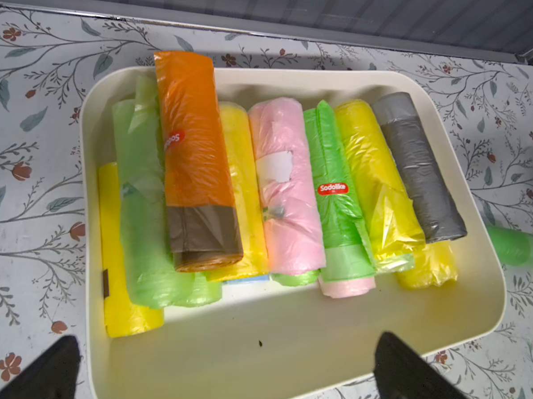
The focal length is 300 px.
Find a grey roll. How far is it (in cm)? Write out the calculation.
Pixel: (417, 163)
Opposite edges: (388, 94), (448, 240)
Size in the image = √((448 - 388)² + (240 - 94)²) = 158 px
Actual size ≈ 14.2 cm
Depth = focal length × actual size / size in the image = 300 × 14.2 / 158 = 27.0 cm
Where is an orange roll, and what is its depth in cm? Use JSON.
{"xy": [195, 158], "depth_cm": 19.3}
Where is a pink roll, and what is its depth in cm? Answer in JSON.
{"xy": [284, 191], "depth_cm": 23.0}
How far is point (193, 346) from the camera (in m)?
0.263
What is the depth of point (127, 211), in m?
0.213
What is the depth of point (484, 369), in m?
0.330
